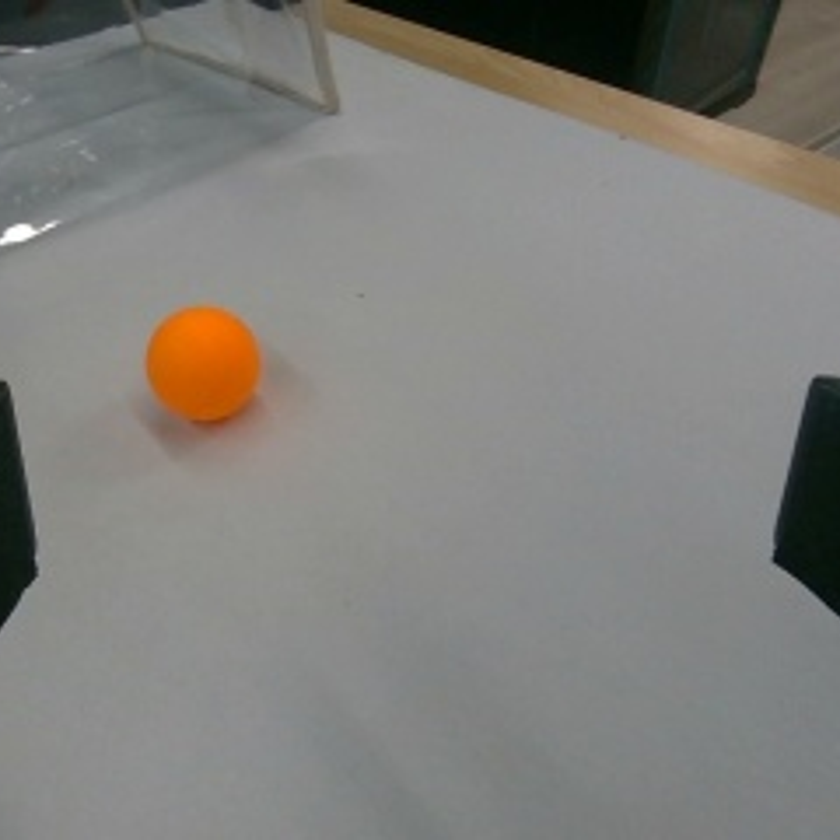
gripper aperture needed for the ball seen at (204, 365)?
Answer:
39 mm
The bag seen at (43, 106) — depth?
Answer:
496 mm
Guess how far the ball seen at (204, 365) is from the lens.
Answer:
256 mm
